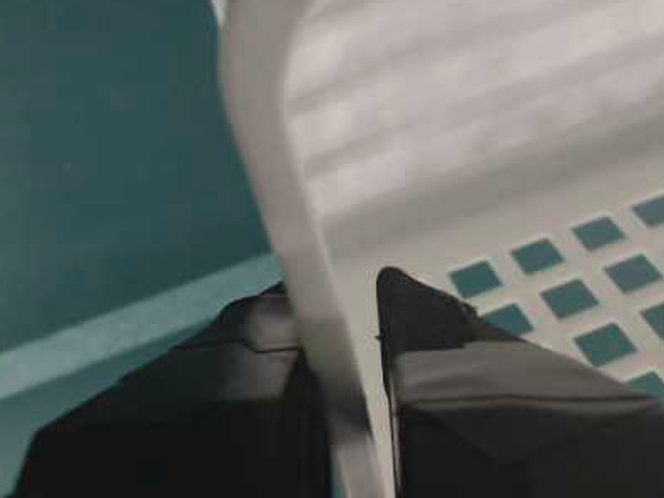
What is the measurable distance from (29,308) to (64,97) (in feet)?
0.18

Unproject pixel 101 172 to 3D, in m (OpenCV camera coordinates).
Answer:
(-0.056, -0.019, 0.263)

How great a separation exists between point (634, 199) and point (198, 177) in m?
0.11

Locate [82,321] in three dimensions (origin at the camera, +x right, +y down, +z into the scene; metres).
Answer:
(-0.064, 0.019, 0.277)

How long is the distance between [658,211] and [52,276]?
14.9 centimetres

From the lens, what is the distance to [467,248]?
0.24 metres

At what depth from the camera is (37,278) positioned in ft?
0.89

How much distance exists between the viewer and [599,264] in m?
0.24

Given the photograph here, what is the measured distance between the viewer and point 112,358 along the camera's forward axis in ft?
0.93

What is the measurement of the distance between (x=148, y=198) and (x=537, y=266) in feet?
0.32

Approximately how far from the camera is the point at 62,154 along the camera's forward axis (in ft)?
0.85

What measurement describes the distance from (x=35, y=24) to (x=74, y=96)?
0.062 feet

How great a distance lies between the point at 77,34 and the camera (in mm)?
248

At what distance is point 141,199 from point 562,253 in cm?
10.5

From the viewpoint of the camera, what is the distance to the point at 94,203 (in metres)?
0.27

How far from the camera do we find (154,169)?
0.27 meters

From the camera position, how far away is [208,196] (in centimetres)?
27.2

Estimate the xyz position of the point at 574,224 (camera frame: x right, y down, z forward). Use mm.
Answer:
(56, -6, 245)
